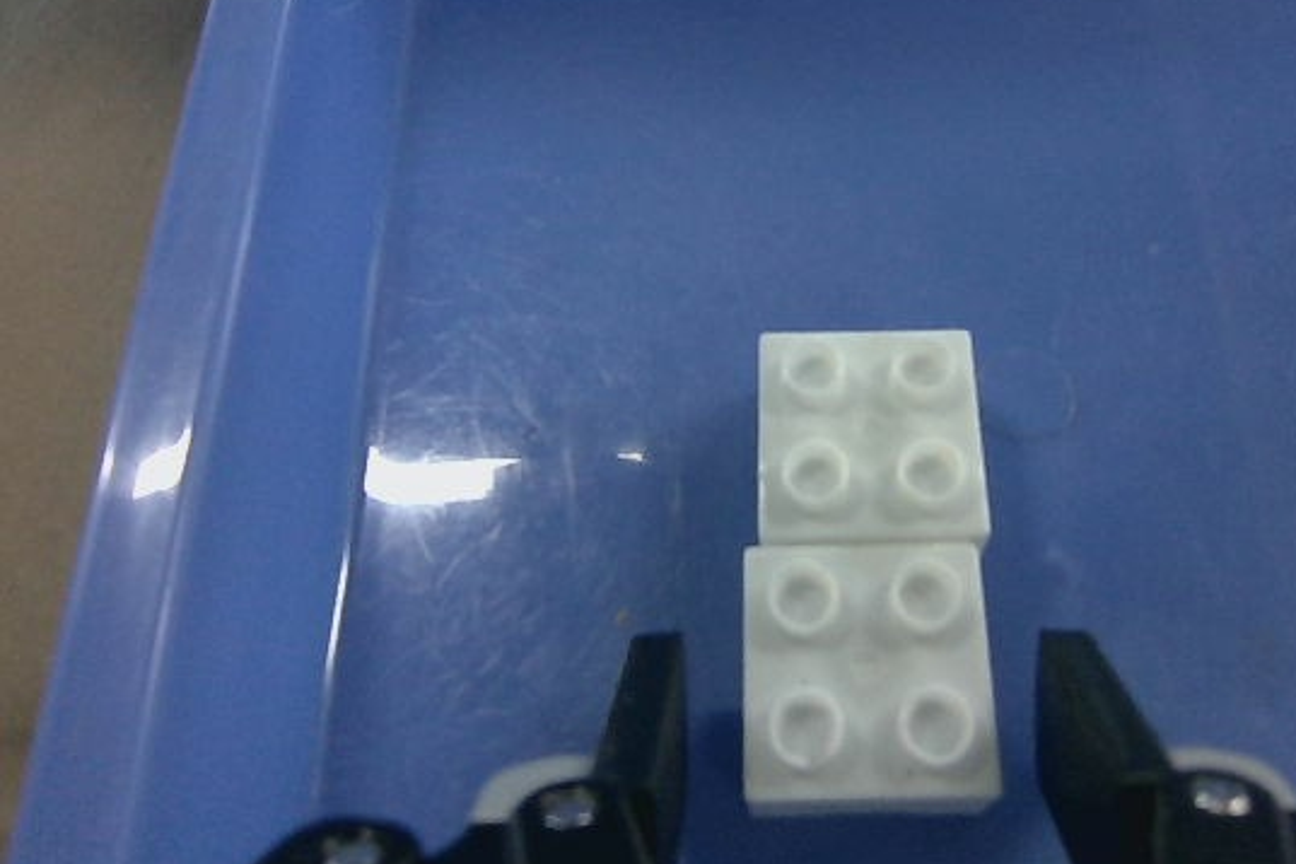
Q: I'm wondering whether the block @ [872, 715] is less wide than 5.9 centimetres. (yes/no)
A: Yes.
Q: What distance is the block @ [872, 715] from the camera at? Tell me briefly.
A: It's roughly 14.2 centimetres from the lens.
